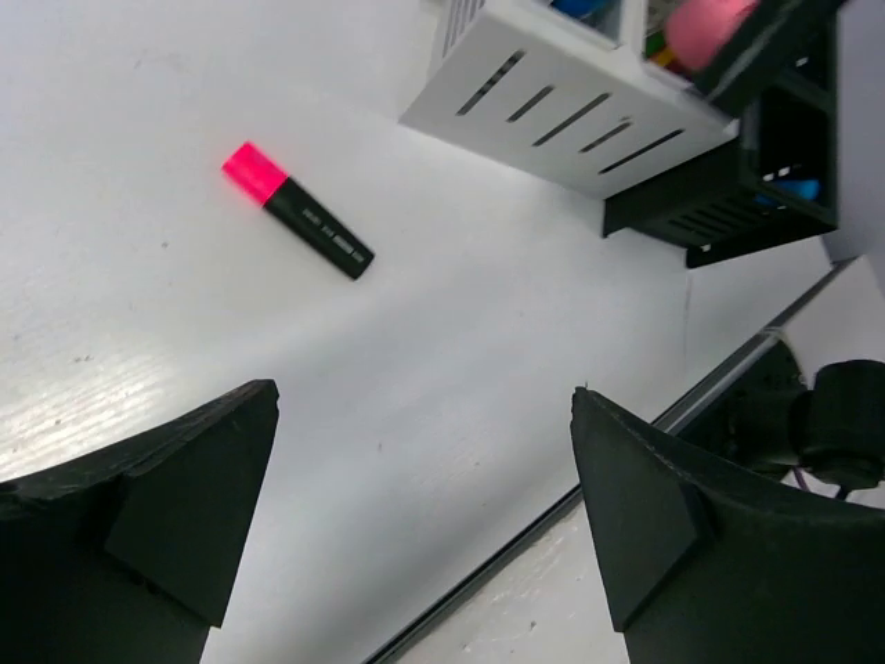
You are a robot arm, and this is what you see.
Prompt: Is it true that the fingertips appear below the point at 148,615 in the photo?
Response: No.

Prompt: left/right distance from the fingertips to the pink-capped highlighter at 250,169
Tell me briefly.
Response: Roughly 0.111 m to the left.

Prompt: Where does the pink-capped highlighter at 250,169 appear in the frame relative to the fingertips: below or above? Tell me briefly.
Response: In the frame, the pink-capped highlighter at 250,169 is above the fingertips.

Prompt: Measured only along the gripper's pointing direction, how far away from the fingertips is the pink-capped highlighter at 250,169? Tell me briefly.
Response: Around 0.201 m to go.

